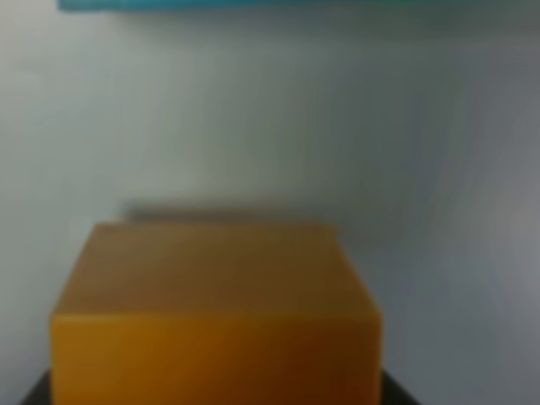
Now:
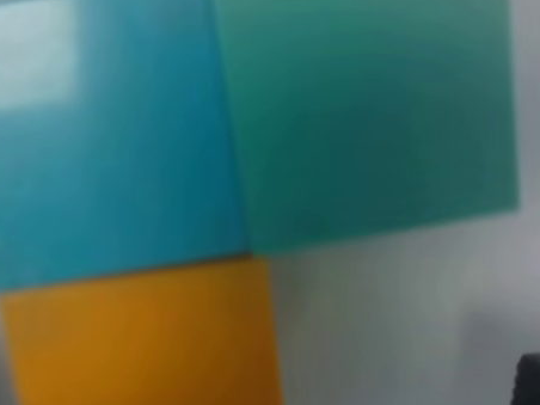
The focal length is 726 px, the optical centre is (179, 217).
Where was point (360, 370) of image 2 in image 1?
[437, 224]
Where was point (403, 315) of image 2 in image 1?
[500, 166]
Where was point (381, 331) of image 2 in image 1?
[471, 181]
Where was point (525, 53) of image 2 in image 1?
out of view
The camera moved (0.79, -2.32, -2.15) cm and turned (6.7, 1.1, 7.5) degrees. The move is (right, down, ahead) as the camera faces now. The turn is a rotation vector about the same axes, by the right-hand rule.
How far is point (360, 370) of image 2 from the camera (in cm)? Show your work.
In image 1: (437, 224)
Lens distortion: small
Corrected for the turn = (437, 224) rotated by (-6.7, -1.1, -7.5) degrees = (427, 276)
Shift in y = 276 − 370 = -94 px
Pixels from centre = 276 − 217 = 59 px
Depth = (focal length × move down − pixels from centre × move ahead) ÷ shift = (726 × (-2.32) − 59 × (-2.15)) ÷ (-94) = (-1684.32 − (-126.85)) ÷ (-94) = -1557.47 ÷ (-94) = 16.6 cm
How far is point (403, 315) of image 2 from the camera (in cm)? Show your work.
In image 1: (500, 166)
Lens distortion: small
Corrected for the turn = (500, 166) rotated by (-6.7, -1.1, -7.5) degrees = (478, 211)
Shift in y = 211 − 315 = -104 px
Pixels from centre = 211 − 217 = -6 px
Depth = (focal length × move down − pixels from centre × move ahead) ÷ shift = (726 × (-2.32) − (-6) × (-2.15)) ÷ (-104) = (-1684.32 − 12.9) ÷ (-104) = -1697.22 ÷ (-104) = 16.3 cm
